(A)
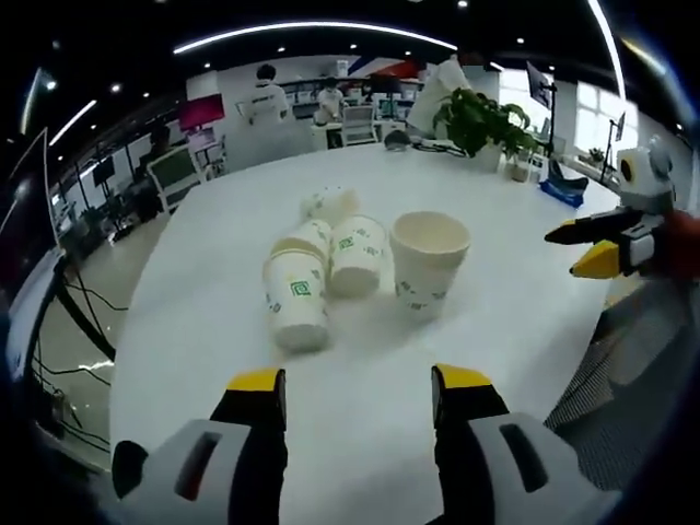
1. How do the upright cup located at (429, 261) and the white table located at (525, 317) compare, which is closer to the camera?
upright cup
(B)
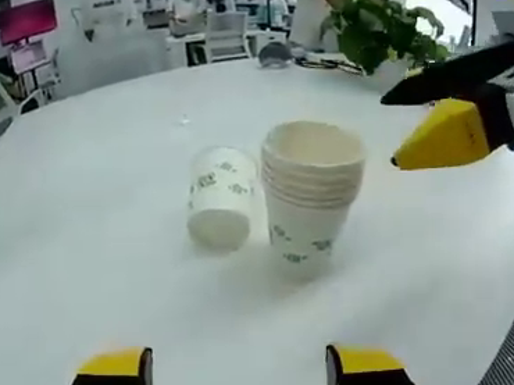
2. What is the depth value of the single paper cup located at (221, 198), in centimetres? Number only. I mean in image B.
25.1
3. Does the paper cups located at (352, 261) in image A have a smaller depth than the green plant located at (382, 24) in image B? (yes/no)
yes
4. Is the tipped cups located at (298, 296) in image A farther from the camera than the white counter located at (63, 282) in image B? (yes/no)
no
